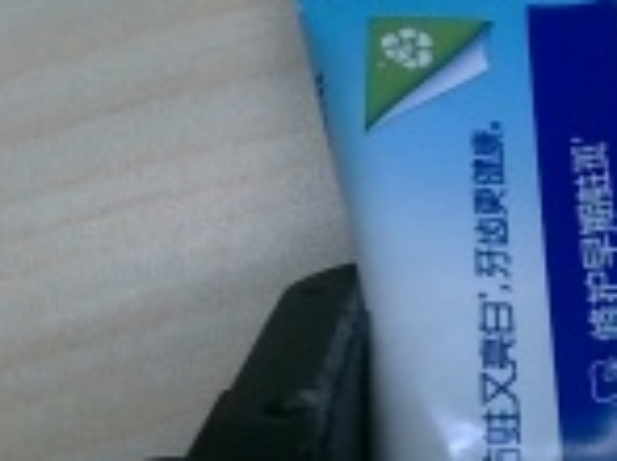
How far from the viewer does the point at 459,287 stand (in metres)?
0.084

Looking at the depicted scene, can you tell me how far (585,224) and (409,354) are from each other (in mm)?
21

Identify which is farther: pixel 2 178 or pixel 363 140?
pixel 2 178

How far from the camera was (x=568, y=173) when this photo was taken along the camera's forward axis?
0.084 meters

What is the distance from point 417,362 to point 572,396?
15mm

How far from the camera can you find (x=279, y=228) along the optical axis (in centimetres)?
11.7

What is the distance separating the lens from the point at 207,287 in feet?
0.385

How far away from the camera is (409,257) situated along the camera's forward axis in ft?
0.282

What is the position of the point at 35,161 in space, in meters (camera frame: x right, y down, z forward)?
(-0.034, -0.009, 0.125)

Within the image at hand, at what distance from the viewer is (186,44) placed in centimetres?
12.5

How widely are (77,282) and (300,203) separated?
2.9cm

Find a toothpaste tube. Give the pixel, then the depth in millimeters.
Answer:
[547,278], 82 millimeters

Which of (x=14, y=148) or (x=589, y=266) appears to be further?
(x=14, y=148)

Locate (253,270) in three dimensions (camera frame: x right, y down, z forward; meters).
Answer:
(-0.006, 0.005, 0.117)

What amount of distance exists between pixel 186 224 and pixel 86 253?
1.3cm

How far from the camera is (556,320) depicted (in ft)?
0.265

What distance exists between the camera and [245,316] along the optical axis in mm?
115
